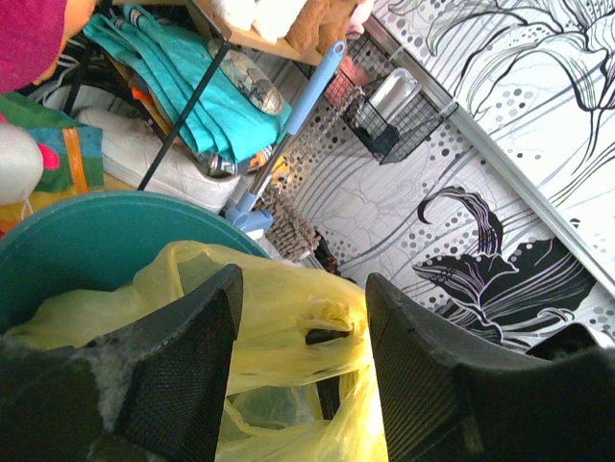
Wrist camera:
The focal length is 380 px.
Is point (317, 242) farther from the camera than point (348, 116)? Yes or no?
Yes
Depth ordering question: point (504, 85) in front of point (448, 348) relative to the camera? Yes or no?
No
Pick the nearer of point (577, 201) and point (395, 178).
Point (577, 201) is in front.
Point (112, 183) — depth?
It's roughly 24.5 in from the lens.
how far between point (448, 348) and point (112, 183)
Best guess: 26.0 in.
